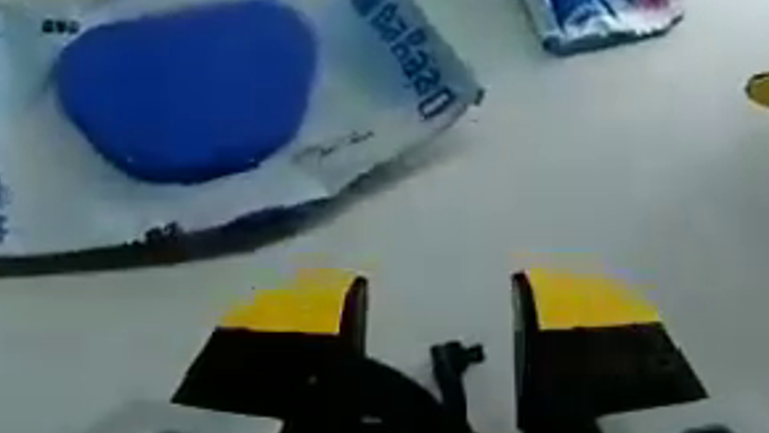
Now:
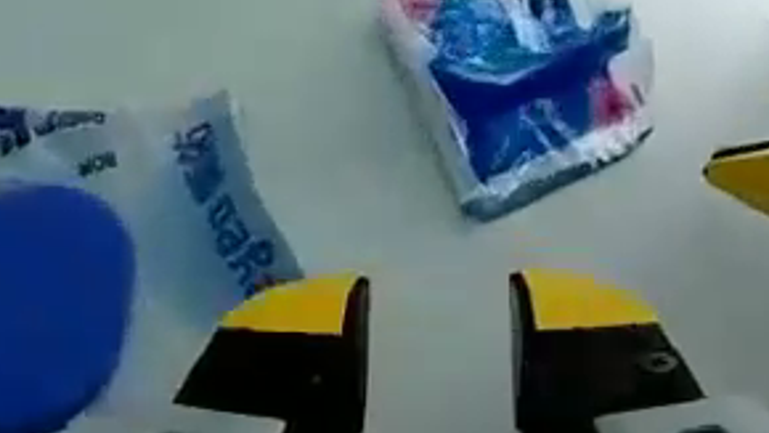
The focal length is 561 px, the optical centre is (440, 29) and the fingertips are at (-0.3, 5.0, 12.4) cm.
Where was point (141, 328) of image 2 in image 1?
[321, 97]
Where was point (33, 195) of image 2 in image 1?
[237, 7]
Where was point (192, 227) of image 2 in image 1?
[360, 29]
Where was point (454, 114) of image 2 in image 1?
out of view
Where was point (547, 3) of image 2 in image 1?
out of view
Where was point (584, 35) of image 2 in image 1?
out of view
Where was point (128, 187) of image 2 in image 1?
[313, 3]
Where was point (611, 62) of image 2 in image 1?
out of view
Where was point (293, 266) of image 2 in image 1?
[444, 48]
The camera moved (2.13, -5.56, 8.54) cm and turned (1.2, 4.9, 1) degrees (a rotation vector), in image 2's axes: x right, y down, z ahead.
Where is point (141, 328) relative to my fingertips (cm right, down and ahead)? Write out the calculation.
In image 1: (321, 97)
Lens distortion: too large to triangulate
Depth ≈ 13.0 cm
Right of the camera ≈ -8.7 cm
Down from the camera ≈ 8.7 cm
From the fingertips = (right, down, depth) - fingertips = (-8.7, 8.7, 13.0) - (-0.3, 5.0, 12.4) = (-8.4, 3.7, 0.6) cm
Would the fingertips close on that exact spot? no
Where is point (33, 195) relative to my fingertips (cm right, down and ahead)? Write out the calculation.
In image 1: (237, 7)
Lens distortion: too large to triangulate
Depth ≈ 13.5 cm
Right of the camera ≈ -12.7 cm
Down from the camera ≈ 5.1 cm
From the fingertips = (right, down, depth) - fingertips = (-12.7, 5.1, 13.5) - (-0.3, 5.0, 12.4) = (-12.4, 0.1, 1.1) cm
Would the fingertips close on that exact spot? no
